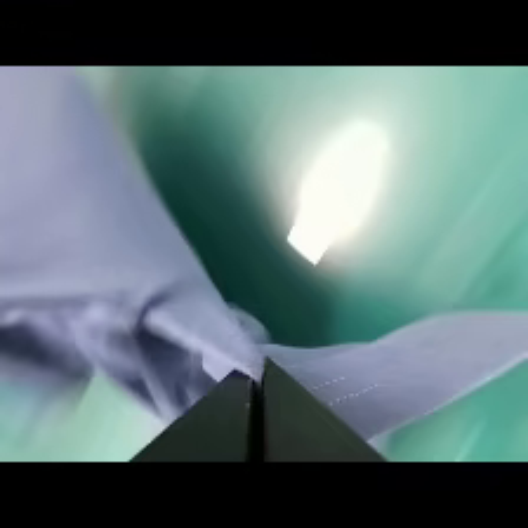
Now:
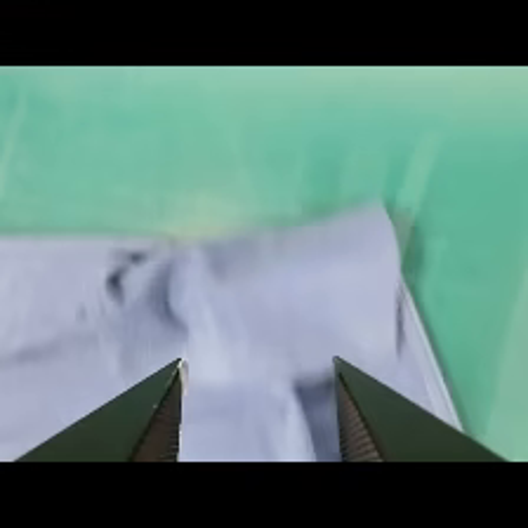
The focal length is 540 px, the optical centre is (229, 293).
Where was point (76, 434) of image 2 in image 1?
on the gripper
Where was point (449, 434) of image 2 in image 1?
on the gripper
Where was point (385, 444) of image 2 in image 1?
on the gripper
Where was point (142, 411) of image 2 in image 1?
on the gripper
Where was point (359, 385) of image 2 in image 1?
on the gripper
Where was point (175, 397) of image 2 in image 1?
on the gripper
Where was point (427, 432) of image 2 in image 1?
on the gripper
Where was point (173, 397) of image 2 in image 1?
on the gripper
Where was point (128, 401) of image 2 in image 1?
on the gripper
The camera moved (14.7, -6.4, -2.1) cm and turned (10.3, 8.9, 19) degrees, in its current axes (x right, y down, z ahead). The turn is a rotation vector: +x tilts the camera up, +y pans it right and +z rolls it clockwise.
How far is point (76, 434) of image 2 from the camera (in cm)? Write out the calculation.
In image 1: it moves with the camera, so can't triangulate
Depth ≈ 11.6 cm
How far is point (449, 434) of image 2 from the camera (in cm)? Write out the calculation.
In image 1: it moves with the camera, so can't triangulate
Depth ≈ 11.3 cm
